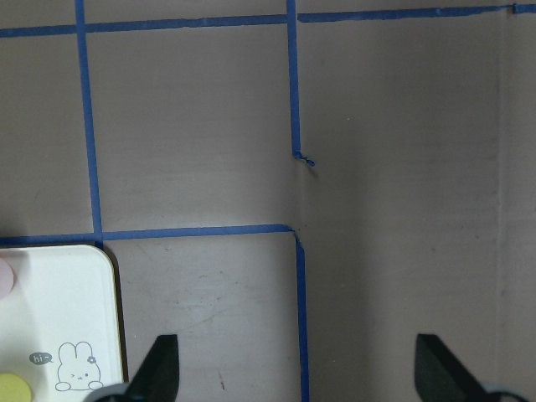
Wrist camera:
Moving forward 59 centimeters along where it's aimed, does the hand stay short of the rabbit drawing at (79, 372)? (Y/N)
N.
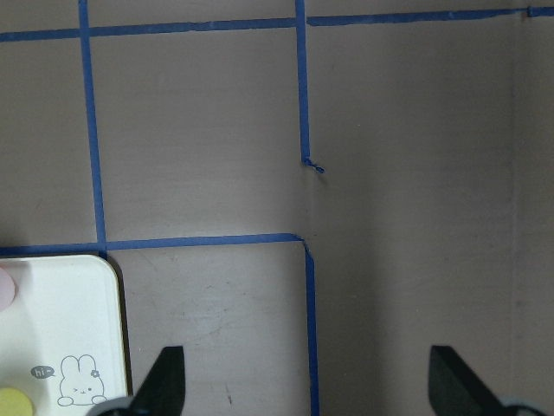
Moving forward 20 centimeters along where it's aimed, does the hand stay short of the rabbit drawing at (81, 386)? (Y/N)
Y.
